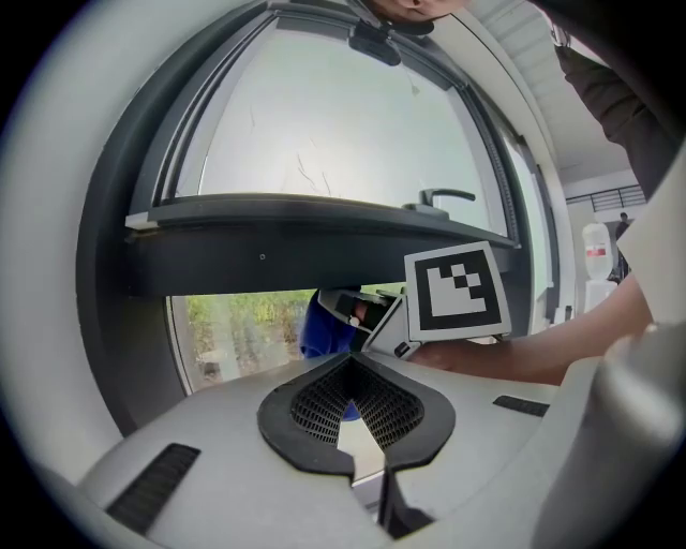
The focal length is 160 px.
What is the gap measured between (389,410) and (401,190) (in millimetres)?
348

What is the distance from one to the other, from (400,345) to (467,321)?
0.168ft

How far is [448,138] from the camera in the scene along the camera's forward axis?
1.277ft

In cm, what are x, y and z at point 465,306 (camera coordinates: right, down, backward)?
(7.8, 2.2, -9.2)

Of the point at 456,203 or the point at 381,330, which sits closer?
the point at 381,330

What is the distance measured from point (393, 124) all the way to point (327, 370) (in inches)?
19.22

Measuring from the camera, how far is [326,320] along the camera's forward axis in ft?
0.624

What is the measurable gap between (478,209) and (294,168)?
55.4 cm

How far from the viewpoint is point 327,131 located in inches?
9.74

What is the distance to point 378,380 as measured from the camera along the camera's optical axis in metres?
0.075

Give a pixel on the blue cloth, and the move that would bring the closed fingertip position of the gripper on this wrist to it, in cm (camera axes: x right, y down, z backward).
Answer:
(321, 323), offset (-4.0, 0.9, -8.0)

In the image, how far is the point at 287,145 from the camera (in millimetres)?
222

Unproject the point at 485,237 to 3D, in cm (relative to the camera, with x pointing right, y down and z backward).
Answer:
(29.6, -7.5, -28.1)

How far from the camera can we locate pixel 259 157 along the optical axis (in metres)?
0.206

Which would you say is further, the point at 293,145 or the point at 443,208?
the point at 443,208

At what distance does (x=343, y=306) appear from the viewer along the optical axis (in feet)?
0.557

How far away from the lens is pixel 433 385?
6.1cm

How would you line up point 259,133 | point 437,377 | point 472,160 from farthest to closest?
point 472,160
point 259,133
point 437,377
